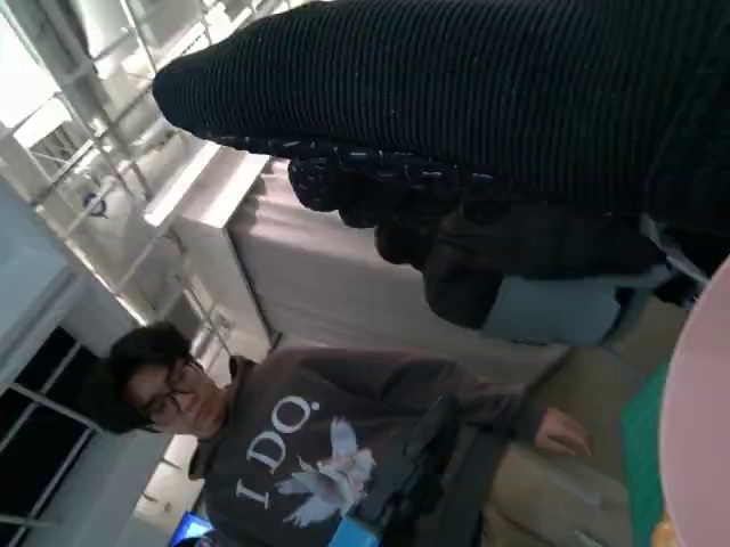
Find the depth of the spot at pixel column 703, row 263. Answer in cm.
~152 cm
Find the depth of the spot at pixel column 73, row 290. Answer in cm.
~209 cm
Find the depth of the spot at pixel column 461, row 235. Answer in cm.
~138 cm
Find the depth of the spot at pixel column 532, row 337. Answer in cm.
~146 cm
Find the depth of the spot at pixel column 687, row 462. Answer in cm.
~23 cm
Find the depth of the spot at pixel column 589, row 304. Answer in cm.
~133 cm
